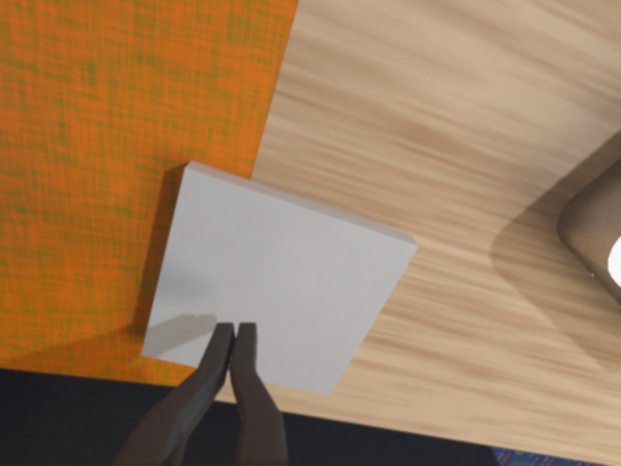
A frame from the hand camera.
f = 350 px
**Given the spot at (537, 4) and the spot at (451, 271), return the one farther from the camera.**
spot at (451, 271)

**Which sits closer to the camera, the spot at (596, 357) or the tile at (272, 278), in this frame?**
tile at (272, 278)

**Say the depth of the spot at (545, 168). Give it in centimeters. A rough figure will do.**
15

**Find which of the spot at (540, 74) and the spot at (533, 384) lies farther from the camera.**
spot at (533, 384)

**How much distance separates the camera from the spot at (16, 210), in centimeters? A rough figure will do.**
15

